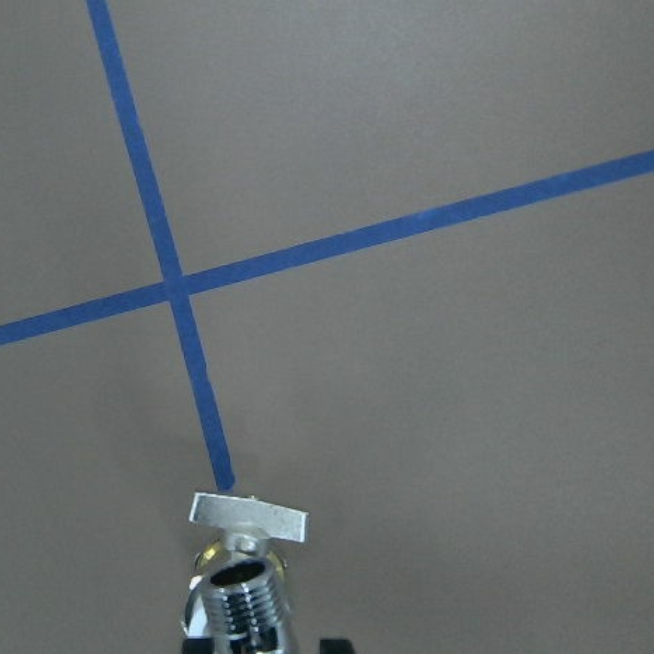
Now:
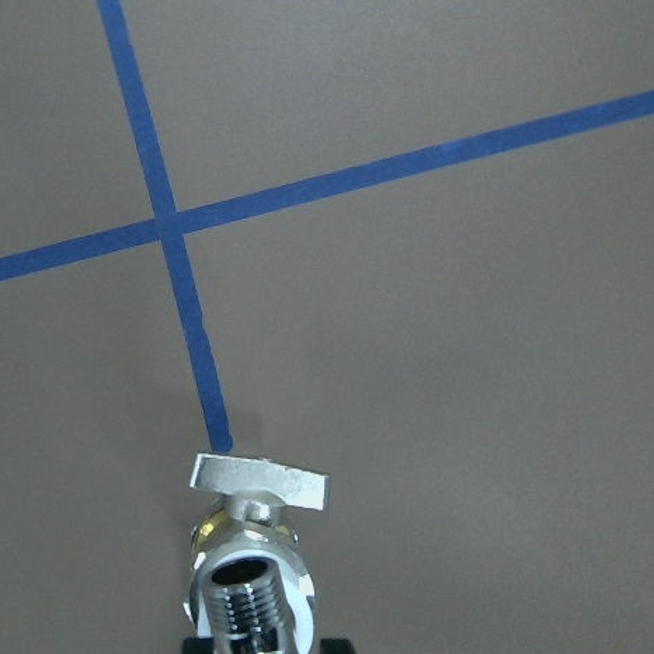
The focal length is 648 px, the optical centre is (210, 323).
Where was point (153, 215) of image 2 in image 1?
[162, 279]
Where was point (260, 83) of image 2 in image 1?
[255, 161]
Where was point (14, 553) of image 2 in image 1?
[47, 572]
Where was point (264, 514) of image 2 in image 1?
[251, 546]
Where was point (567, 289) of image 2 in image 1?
[532, 342]
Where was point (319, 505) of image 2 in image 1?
[300, 538]
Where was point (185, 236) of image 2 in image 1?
[191, 297]
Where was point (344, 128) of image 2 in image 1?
[330, 200]
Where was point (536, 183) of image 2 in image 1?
[504, 246]
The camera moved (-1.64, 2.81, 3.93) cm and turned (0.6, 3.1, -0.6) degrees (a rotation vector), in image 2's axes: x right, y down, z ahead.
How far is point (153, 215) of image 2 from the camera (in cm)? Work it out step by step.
In image 1: (162, 279)
Lens distortion: small
Corrected for the turn = (162, 279) rotated by (-0.6, -3.1, 0.6) degrees = (127, 285)
Parallax in y = 285 - 215 = 70 px
Pixels from centre = 285 - 323 = -38 px
Depth = (focal length · move down - pixels from centre · move ahead) / parallax = (648 · 2.81 - (-38) · 3.93) / 70 = (1820.88 - (-149.34)) / 70 = 1970.22 / 70 = 28.1 cm
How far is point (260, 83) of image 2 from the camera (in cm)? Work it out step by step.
In image 1: (255, 161)
Lens distortion: small
Corrected for the turn = (255, 161) rotated by (-0.6, -3.1, 0.6) degrees = (221, 169)
Parallax in y = 169 - 83 = 86 px
Pixels from centre = 169 - 323 = -154 px
Depth = (focal length · move down - pixels from centre · move ahead) / parallax = (648 · 2.81 - (-154) · 3.93) / 86 = (1820.88 - (-605.22)) / 86 = 2426.1 / 86 = 28.2 cm
